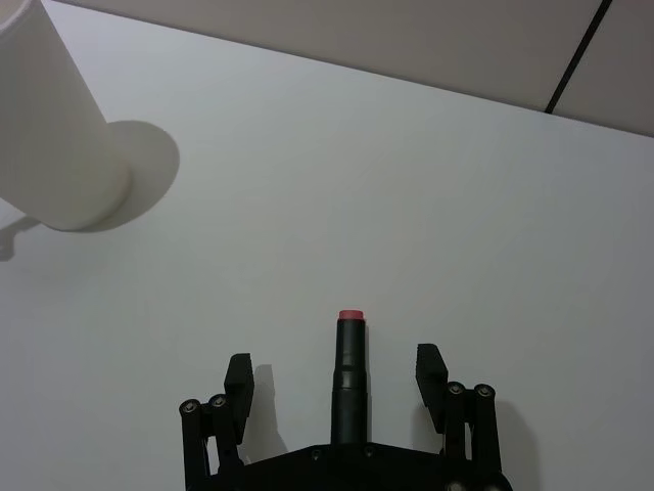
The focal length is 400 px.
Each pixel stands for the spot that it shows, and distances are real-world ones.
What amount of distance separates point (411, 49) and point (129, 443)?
28.9 centimetres

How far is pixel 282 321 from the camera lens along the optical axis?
0.219 m

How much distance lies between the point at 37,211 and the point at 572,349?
29.8 centimetres

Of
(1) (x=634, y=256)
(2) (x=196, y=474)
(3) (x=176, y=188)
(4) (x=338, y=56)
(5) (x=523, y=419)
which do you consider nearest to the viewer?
(2) (x=196, y=474)

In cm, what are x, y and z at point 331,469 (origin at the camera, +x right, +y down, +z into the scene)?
(0.2, 6.0, 10.7)

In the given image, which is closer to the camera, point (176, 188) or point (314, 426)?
point (314, 426)

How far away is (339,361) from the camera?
0.621 ft

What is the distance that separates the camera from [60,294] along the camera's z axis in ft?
0.761

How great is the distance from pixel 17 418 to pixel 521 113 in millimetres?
349

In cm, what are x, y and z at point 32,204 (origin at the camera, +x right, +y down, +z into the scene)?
(-16.0, -2.3, 21.8)

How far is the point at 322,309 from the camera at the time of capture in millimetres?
221

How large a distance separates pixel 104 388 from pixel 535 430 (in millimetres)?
215

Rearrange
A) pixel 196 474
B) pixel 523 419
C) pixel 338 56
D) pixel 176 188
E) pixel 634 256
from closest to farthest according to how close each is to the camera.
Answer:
pixel 196 474, pixel 523 419, pixel 634 256, pixel 176 188, pixel 338 56

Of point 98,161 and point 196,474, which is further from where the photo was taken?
point 98,161

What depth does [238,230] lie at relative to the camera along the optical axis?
0.245 metres

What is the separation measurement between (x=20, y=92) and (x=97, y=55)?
0.195 metres

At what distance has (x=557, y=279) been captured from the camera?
21.9 centimetres

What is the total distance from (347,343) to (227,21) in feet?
0.894

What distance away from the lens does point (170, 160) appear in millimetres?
274

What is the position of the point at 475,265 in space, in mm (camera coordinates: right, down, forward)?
(85, 11, 226)

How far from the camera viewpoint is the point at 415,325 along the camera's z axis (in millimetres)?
213

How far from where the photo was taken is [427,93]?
288 mm

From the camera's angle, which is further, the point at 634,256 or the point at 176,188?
the point at 176,188
